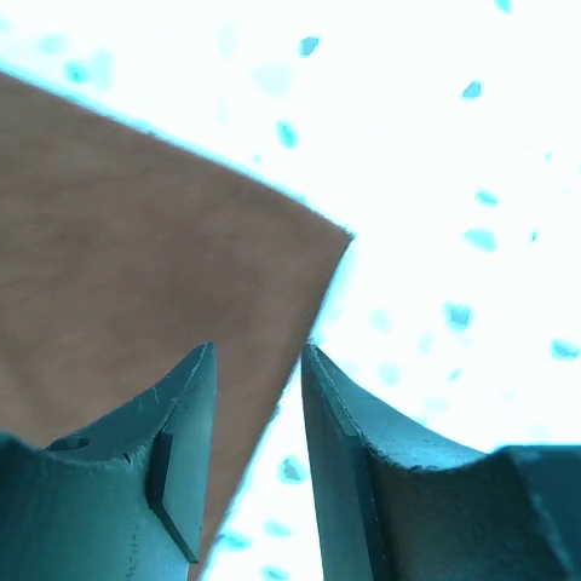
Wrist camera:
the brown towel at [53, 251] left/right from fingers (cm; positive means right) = -10.8
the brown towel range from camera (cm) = 24.9
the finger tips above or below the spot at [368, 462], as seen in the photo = above
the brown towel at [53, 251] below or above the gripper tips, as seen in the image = above
